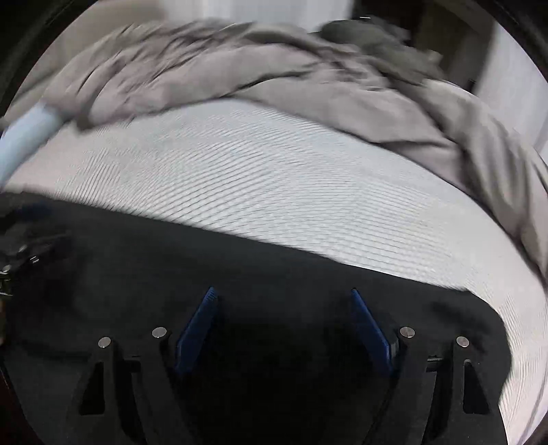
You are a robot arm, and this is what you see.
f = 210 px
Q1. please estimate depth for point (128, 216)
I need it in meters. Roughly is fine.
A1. 0.16 m

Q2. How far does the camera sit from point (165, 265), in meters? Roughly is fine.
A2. 0.14 m

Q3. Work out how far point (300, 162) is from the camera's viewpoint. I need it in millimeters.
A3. 246 mm

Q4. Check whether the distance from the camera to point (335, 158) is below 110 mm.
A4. No

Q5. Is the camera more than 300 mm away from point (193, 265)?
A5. No

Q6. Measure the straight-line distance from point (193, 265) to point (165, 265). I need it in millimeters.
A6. 23 mm

